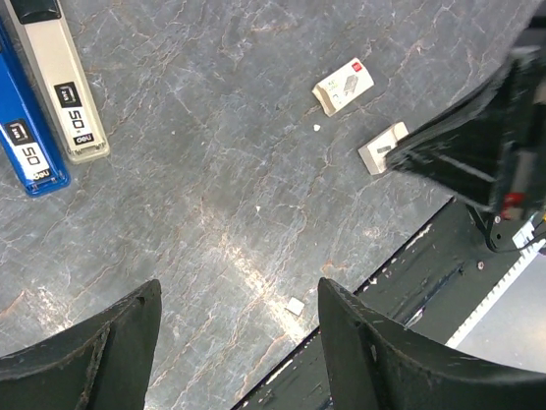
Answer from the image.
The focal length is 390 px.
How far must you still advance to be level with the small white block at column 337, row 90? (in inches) roughly 9.8 inches
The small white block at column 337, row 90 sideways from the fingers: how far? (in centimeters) 8.9 centimeters to the right
